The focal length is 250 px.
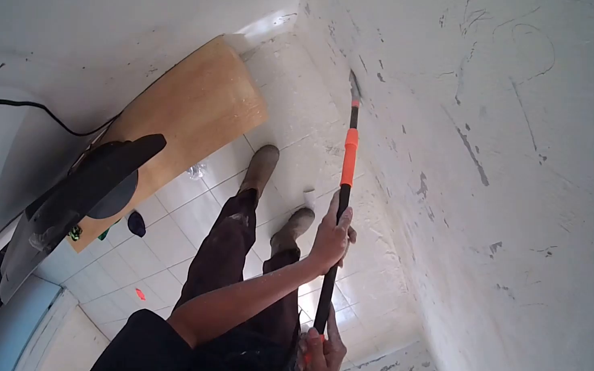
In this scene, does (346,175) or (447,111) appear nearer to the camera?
(447,111)

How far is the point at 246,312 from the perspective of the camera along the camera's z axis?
0.369m

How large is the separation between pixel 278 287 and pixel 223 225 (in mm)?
370

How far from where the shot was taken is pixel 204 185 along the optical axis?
3.854ft

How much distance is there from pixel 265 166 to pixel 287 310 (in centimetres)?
65.9

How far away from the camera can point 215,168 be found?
1.144 m

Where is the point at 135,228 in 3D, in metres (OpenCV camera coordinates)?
(-0.981, 0.261, 1.264)

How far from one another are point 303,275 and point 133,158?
0.478 m

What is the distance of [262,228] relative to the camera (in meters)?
1.300

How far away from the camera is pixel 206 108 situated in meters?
0.680

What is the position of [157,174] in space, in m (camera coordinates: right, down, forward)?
(-0.479, -0.039, 0.755)

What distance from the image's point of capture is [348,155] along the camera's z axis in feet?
1.764

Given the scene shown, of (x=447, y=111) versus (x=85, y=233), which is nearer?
(x=447, y=111)

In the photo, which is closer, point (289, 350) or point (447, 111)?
point (447, 111)

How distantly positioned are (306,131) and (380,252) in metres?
0.860

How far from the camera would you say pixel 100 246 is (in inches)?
50.88

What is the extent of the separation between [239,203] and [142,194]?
376 millimetres

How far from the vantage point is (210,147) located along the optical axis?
742mm

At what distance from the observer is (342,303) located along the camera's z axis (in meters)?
1.551

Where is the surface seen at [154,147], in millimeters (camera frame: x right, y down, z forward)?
(-391, -106, 598)

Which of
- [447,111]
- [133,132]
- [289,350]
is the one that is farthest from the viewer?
[133,132]

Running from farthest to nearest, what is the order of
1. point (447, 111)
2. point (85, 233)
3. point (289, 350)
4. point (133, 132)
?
point (85, 233) > point (133, 132) > point (289, 350) > point (447, 111)

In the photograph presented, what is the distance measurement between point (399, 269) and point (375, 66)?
1.405 metres
